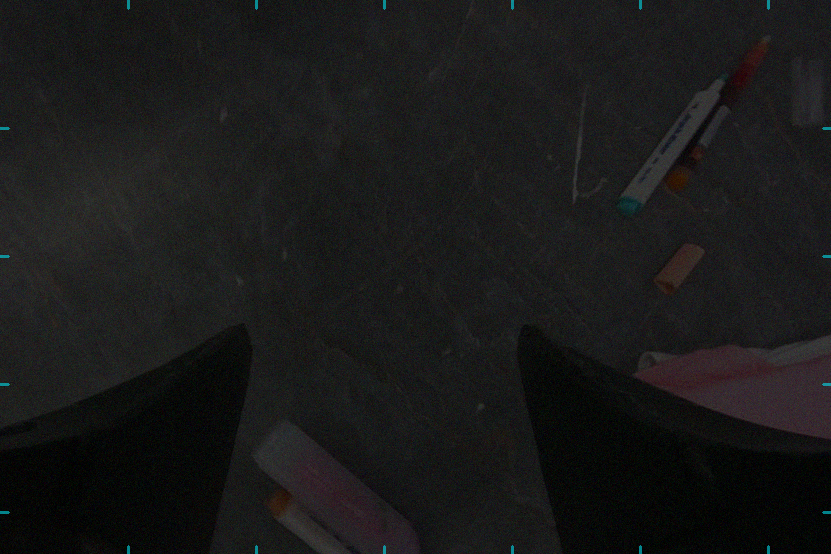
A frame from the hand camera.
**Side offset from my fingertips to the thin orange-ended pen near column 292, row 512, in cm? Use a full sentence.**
The sideways correction needed to align the end effector with the thin orange-ended pen near column 292, row 512 is 4.1 centimeters to the left.

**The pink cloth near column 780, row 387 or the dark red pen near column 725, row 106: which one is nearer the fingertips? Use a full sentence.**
Of the pink cloth near column 780, row 387 and the dark red pen near column 725, row 106, the one with less distance to the fingertips is the pink cloth.

